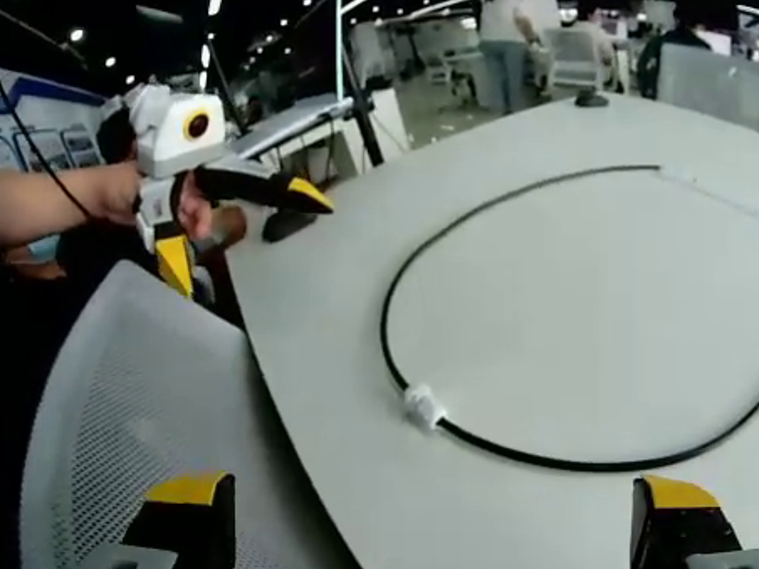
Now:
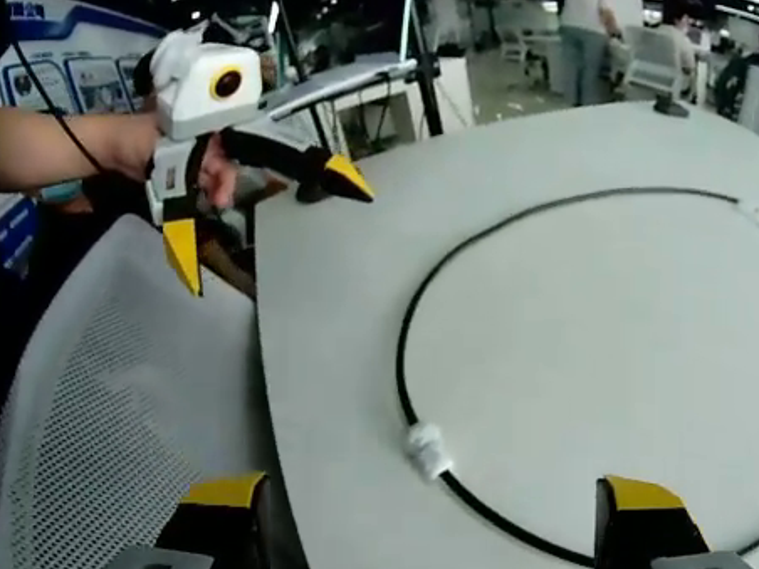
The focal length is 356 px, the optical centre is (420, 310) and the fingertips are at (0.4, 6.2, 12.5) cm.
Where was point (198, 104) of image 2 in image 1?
[175, 145]
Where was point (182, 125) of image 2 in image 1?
[162, 164]
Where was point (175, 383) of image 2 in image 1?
[185, 404]
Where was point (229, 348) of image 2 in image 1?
[227, 371]
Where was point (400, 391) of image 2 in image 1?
[389, 366]
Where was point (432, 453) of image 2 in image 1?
[427, 406]
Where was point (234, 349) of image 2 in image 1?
[232, 372]
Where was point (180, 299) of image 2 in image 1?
[177, 332]
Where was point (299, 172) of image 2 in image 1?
[266, 197]
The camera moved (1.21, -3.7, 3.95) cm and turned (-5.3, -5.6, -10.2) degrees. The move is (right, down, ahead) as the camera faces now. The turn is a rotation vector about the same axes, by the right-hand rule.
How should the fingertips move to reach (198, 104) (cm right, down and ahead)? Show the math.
Match in image 1: (175, 145)
Lens distortion: too large to triangulate
Depth by eye ≈ 17.2 cm
Right of the camera ≈ -14.6 cm
Down from the camera ≈ -13.6 cm
Offset = (right, down, depth) - fingertips = (-14.6, -13.6, 17.2) - (0.4, 6.2, 12.5) = (-15.0, -19.8, 4.7) cm
Would closing now pinch that exact spot? no
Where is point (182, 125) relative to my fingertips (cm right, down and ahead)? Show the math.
Match in image 1: (162, 164)
Lens distortion: too large to triangulate
Depth by eye ≈ 17.3 cm
Right of the camera ≈ -15.8 cm
Down from the camera ≈ -12.3 cm
Offset = (right, down, depth) - fingertips = (-15.8, -12.3, 17.3) - (0.4, 6.2, 12.5) = (-16.2, -18.5, 4.8) cm
Would closing now pinch that exact spot? no
